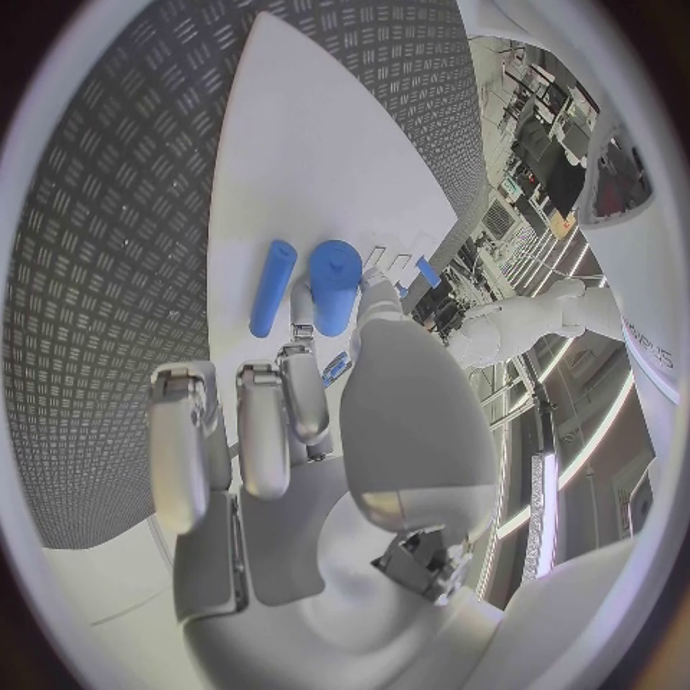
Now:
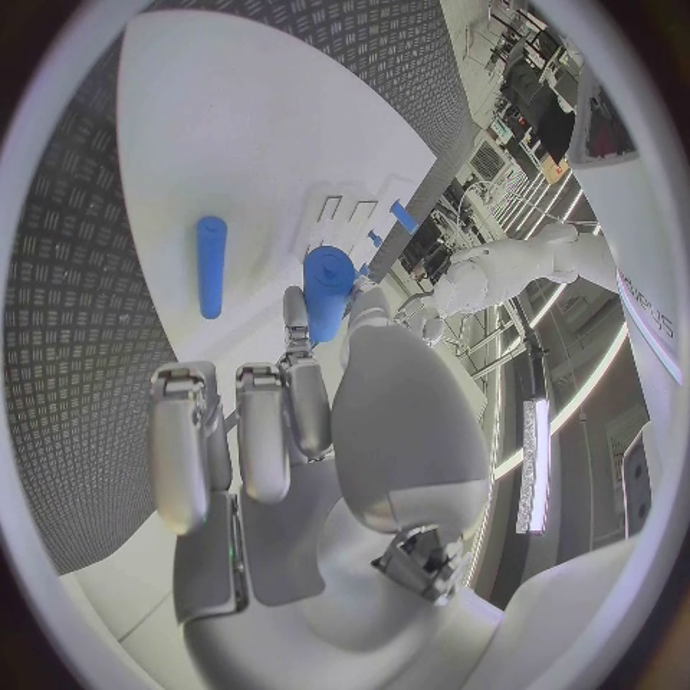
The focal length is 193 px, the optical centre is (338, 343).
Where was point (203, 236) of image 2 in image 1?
[276, 256]
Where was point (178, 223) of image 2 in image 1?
[252, 237]
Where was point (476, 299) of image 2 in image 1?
[489, 354]
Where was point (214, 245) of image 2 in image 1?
[285, 267]
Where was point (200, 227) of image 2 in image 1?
[274, 247]
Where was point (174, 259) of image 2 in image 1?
[238, 270]
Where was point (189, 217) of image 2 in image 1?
[261, 234]
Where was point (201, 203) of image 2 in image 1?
[276, 225]
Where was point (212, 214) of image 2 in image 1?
[281, 238]
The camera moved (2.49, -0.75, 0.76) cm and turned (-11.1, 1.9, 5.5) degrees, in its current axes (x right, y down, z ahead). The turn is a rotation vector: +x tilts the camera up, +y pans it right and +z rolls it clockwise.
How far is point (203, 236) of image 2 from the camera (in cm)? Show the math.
Same point in image 1: (276, 256)
Lens distortion: too large to triangulate
Depth by eye: about 7.0 cm
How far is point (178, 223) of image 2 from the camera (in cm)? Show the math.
Same point in image 1: (252, 237)
Lens distortion: too large to triangulate
Depth by eye: about 6.5 cm
